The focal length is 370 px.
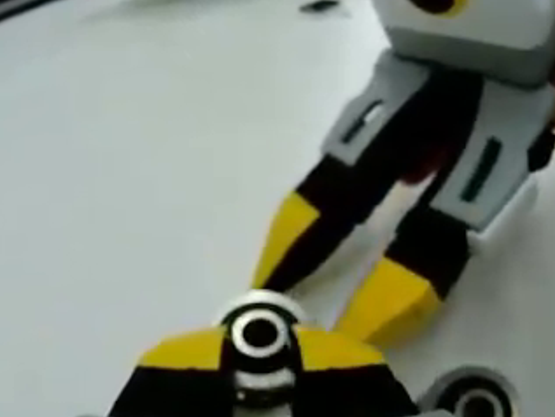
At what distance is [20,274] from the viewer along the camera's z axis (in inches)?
6.29

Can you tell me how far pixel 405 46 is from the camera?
143 mm

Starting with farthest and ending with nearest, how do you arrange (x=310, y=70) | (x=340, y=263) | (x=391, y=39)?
(x=310, y=70)
(x=340, y=263)
(x=391, y=39)

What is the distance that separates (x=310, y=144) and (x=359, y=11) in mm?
474

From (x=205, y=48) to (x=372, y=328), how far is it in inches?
15.82

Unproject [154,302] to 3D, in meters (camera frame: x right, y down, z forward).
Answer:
(-0.054, 0.043, 0.158)

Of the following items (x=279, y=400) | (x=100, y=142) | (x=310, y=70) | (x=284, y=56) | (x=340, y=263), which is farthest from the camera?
(x=284, y=56)

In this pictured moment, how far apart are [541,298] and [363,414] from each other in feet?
0.473

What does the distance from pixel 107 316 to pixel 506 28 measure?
193 millimetres

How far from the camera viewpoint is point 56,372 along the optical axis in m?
0.125

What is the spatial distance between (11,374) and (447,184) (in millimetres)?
190

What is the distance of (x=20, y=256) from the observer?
0.168 metres

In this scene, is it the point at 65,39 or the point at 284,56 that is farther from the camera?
the point at 65,39

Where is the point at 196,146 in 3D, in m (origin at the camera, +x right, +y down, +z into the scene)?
(-0.056, -0.043, 0.251)

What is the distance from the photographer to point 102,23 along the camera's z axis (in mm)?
557

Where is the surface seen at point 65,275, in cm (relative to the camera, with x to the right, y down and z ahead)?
(-10.5, 3.7, 16.3)

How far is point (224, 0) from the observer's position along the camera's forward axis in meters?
0.660

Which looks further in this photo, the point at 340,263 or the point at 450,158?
the point at 340,263

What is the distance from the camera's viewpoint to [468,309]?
0.509 feet

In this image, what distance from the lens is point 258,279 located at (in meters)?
0.151

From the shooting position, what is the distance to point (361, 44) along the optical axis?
1.418 ft

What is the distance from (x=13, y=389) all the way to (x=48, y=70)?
0.406 meters

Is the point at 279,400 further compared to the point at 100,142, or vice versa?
the point at 100,142
